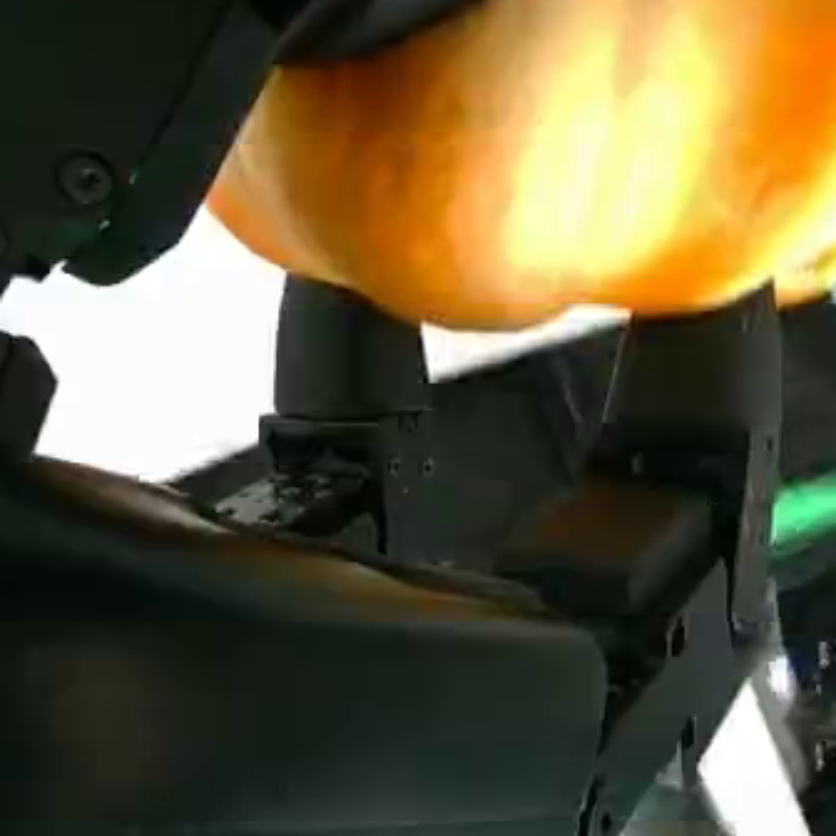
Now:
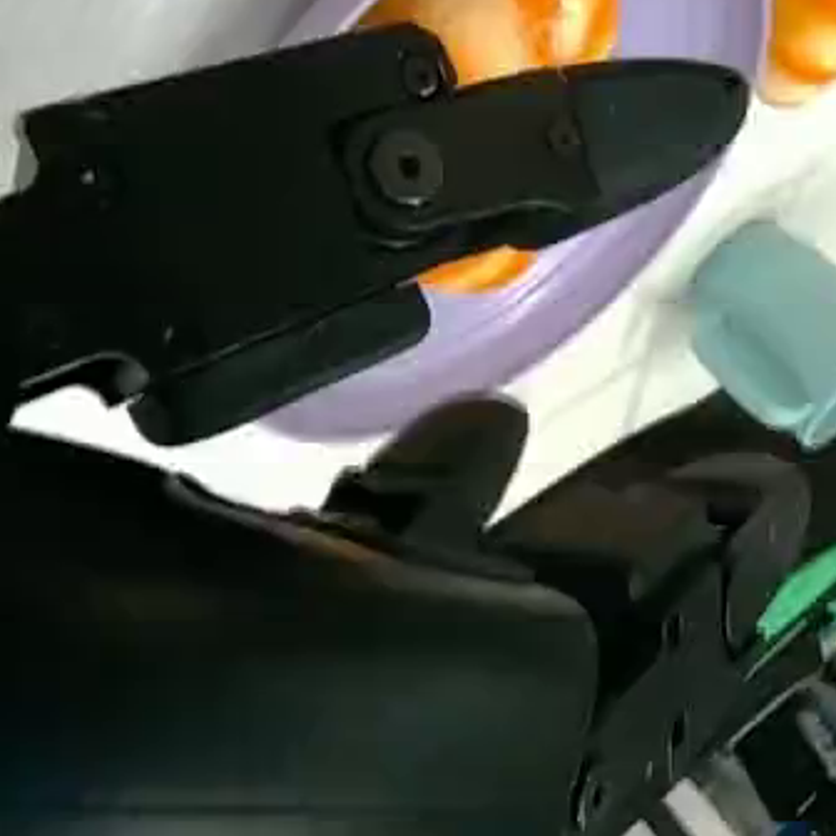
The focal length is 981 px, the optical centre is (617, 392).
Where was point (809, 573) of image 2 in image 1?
out of view
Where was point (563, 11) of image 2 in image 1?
out of view
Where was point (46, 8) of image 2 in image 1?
out of view
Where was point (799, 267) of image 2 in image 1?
out of view
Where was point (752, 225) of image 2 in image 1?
out of view
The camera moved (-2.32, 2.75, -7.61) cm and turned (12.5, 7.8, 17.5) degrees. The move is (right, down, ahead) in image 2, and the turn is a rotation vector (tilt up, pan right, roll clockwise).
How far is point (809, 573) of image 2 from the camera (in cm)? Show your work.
In image 1: out of view, so can't triangulate
Depth ≈ 94.1 cm
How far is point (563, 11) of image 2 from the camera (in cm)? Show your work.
In image 1: out of view, so can't triangulate
Depth ≈ 22.5 cm
